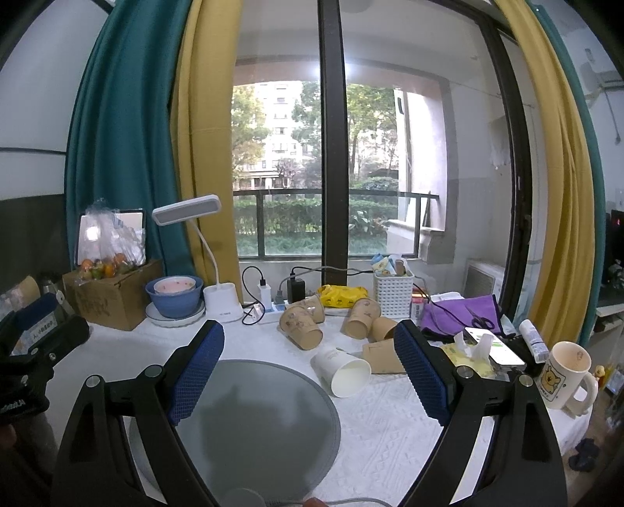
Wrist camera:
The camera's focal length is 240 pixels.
### Give the 3D distance separating the desk lamp seen at (x=218, y=300) and pixel (x=327, y=139).
I get 0.539 meters.

### For this image, determine the depth of the grey round mat seen at (x=257, y=413).
Maybe 0.292 meters.

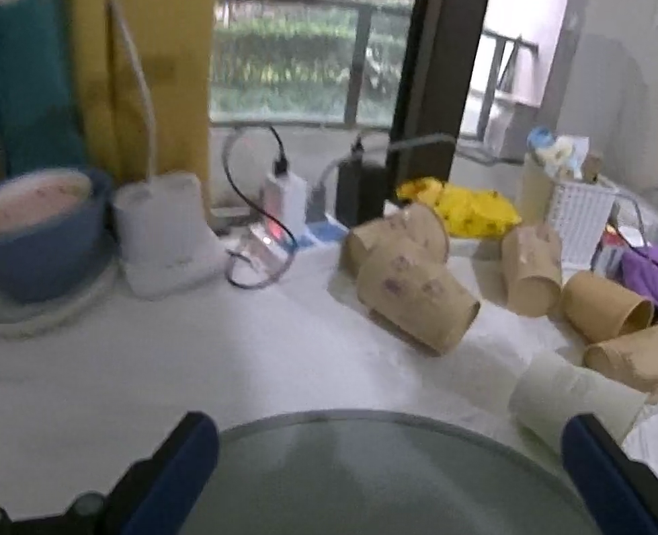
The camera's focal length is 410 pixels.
### Give the 3D distance separating pixel (x=498, y=521) and pixel (x=126, y=325).
I get 0.310 meters.

### For this image, determine the depth of pixel (x=551, y=115).
Maybe 0.573 meters.

